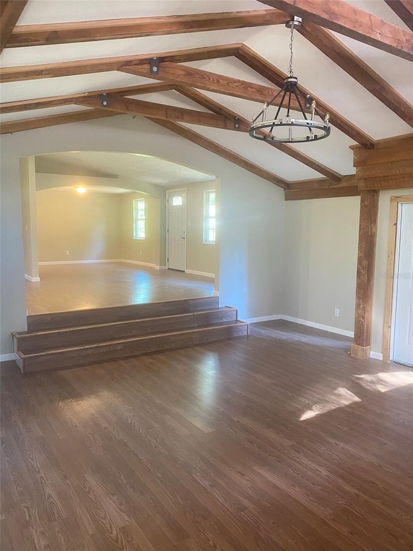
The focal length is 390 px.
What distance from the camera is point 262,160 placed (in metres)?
6.00

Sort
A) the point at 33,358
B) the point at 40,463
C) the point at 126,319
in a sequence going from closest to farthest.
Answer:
the point at 40,463 → the point at 33,358 → the point at 126,319

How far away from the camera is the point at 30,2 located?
6.02 feet

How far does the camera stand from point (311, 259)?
6.44 meters

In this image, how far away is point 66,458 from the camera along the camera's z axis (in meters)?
2.76

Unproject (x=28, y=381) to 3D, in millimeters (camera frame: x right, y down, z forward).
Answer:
(-1881, 1120, 4082)

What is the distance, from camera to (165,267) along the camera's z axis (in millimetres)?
10477

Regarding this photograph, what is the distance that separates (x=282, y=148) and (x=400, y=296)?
2.45 m

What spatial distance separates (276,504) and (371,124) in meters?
3.78

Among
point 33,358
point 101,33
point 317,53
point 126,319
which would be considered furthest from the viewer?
point 126,319

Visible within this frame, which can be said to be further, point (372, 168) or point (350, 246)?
point (350, 246)

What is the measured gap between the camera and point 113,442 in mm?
2969

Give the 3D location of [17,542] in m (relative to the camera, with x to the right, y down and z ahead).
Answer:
(-1.00, 1.40, 2.03)

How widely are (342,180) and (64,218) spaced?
8.20 metres

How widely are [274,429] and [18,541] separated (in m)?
1.94

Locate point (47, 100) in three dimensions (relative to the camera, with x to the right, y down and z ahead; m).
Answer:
(-1.49, -1.63, 3.60)

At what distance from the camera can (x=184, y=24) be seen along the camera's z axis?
250 centimetres

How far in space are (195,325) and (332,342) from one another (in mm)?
2030

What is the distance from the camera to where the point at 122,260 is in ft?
40.1

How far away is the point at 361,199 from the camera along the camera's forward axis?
4973 millimetres

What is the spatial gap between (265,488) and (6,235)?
393 centimetres

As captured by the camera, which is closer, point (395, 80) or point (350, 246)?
point (395, 80)

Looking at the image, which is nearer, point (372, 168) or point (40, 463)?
point (40, 463)
